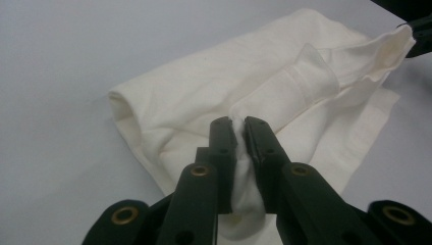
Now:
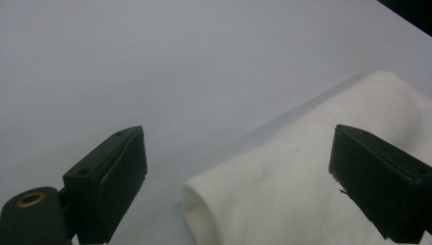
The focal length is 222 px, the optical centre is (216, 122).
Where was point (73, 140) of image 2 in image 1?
[2, 75]
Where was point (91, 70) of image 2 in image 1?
[18, 18]
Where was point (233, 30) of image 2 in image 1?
out of view
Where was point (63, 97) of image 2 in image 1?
out of view
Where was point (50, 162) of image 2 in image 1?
out of view
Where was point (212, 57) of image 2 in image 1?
[145, 10]
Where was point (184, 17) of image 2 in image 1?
out of view
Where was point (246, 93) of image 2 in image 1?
[177, 38]
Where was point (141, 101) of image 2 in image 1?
[72, 44]
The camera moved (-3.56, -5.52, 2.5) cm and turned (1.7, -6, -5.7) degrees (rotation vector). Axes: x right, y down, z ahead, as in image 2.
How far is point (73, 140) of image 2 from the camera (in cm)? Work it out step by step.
In image 1: (2, 75)
Lens distortion: small
Without the rotation = (2, 75) rotated by (-1.7, 6, 5.7) degrees = (49, 68)
Disparity in y = 68 - 140 = -72 px
Pixels from centre = 68 - 122 = -54 px
Depth = (focal length * move down - pixels from centre * move ahead) / disparity = (222 * (-5.52) - (-54) * 2.5) / (-72) = (-1225.44 - (-135)) / (-72) = -1090.44 / (-72) = 15.1 cm
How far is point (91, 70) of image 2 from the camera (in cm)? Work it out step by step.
In image 1: (18, 18)
Lens distortion: small
Without the rotation = (18, 18) rotated by (-1.7, 6, 5.7) degrees = (68, 17)
Disparity in y = 17 - 70 = -53 px
Pixels from centre = 17 - 122 = -105 px
Depth = (focal length * move down - pixels from centre * move ahead) / disparity = (222 * (-5.52) - (-105) * 2.5) / (-53) = (-1225.44 - (-262.5)) / (-53) = -962.94 / (-53) = 18.2 cm
